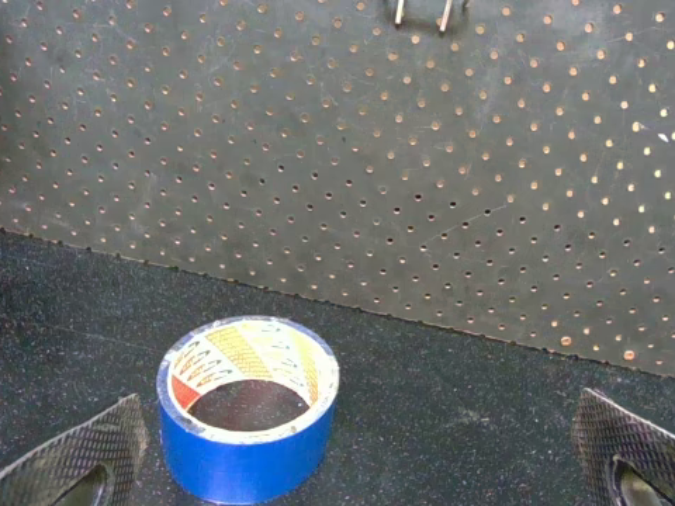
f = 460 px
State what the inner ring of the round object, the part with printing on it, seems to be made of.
It seems to be made of cardboard or paper.

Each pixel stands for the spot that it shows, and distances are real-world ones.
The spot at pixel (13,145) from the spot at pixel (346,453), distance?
34.6 centimetres

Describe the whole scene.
A roll of blue tape rests on a dark, speckled surface in front of a grey board covered in small holes. Two textured gripper fingers show at the lower left and lower right edges. Part of a pale metal fitting is visible at the top of the board.

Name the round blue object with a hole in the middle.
A roll of tape

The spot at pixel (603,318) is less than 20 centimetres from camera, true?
No

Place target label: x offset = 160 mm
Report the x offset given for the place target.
The x offset for the place target is 160 mm.

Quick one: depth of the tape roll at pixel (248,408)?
28.1 centimetres

